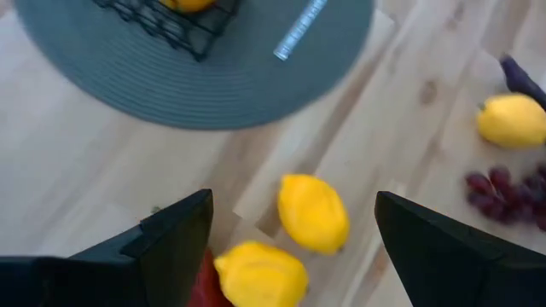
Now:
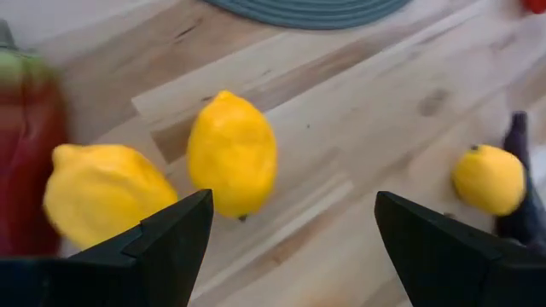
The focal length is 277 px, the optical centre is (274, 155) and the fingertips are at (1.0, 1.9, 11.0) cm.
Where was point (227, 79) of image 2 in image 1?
[280, 165]
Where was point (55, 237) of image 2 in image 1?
out of view
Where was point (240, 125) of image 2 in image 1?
[307, 192]
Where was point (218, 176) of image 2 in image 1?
[312, 230]
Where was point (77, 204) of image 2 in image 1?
[245, 287]
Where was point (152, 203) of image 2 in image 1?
[283, 265]
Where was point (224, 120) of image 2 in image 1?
[297, 194]
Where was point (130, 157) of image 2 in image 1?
[255, 247]
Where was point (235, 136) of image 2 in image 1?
[308, 201]
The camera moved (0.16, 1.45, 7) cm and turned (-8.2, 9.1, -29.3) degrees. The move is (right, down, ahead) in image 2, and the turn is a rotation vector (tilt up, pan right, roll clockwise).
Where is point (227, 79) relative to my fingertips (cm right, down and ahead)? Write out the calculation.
Match in image 1: (280, 165)
Lens distortion: small
With the camera's turn undone = (280, 165) rotated by (8.2, -9.1, 29.3) degrees = (242, 117)
Shift in y = 117 - 79 = 38 px
Pixels from centre = 117 - 155 = -38 px
Depth = (focal length × move down - pixels from centre × move ahead) / shift = (277 × 1.45 - (-38) × 7) / 38 = (401.65 - (-266)) / 38 = 667.65 / 38 = 17.6 cm
Right of the camera = (x - centre x) × depth / focal length = (227 - 274) × 17.6 / 277 = -3.0 cm
Down from the camera = (y - centre y) × depth / focal length = (79 - 155) × 17.6 / 277 = -4.8 cm
Offset = (right, down, depth) - fingertips = (-3.0, -4.8, 17.6) - (1.0, 1.9, 11.0) = (-4.0, -6.7, 6.6) cm
Would closing now pinch that exact spot? no
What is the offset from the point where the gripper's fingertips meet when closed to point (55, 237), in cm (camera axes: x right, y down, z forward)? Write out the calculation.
Match in image 1: out of view, so can't triangulate
Depth by eye ≈ 14.3 cm
Right of the camera ≈ -11.5 cm
Down from the camera ≈ 4.3 cm
Offset = (right, down, depth) - fingertips = (-11.5, 4.3, 14.3) - (1.0, 1.9, 11.0) = (-12.5, 2.4, 3.3) cm
Would closing now pinch that exact spot? no
